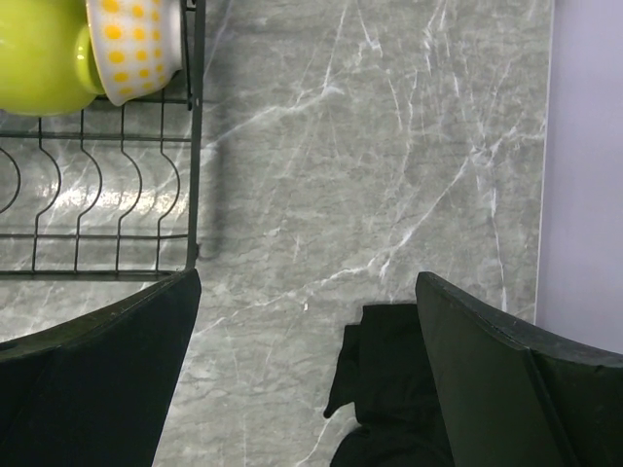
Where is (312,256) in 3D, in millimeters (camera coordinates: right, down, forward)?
(-6, 26, 397)

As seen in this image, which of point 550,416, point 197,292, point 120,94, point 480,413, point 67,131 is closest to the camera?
point 550,416

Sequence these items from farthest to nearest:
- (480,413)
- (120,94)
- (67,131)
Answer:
1. (67,131)
2. (120,94)
3. (480,413)

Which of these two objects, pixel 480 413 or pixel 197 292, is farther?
pixel 197 292

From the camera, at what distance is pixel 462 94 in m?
0.420

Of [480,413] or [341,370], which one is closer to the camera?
[480,413]

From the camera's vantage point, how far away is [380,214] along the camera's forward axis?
40.6 cm

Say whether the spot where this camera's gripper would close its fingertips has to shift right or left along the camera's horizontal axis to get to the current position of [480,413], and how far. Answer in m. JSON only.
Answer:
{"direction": "right", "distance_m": 0.044}

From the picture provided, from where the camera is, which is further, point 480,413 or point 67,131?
point 67,131

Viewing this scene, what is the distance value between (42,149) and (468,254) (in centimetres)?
44.5

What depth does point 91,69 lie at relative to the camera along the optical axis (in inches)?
11.22

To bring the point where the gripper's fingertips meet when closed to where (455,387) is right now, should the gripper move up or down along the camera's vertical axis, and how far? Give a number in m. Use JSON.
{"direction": "down", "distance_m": 0.026}

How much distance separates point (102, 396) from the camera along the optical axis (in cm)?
8.3

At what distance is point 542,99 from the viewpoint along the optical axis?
1.420 ft

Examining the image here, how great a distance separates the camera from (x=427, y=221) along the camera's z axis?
413mm

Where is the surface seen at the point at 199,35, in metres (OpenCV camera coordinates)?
(-0.113, -0.185, 0.358)

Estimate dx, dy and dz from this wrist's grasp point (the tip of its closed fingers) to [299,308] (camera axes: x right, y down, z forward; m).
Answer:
(-0.015, 0.061, 0.245)

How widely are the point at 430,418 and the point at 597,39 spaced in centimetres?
44.6

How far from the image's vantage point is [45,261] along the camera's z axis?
363mm

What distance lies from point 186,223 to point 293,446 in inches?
9.97

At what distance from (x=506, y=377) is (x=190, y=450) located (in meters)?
0.392

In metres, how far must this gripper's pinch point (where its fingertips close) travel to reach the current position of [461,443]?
0.075

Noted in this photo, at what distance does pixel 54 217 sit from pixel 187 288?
31.0cm

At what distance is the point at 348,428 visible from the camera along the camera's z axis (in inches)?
15.73

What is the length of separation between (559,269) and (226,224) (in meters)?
0.374

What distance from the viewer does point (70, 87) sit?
0.940 feet

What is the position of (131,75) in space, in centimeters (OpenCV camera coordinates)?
(-14.2, -11.9, 28.8)
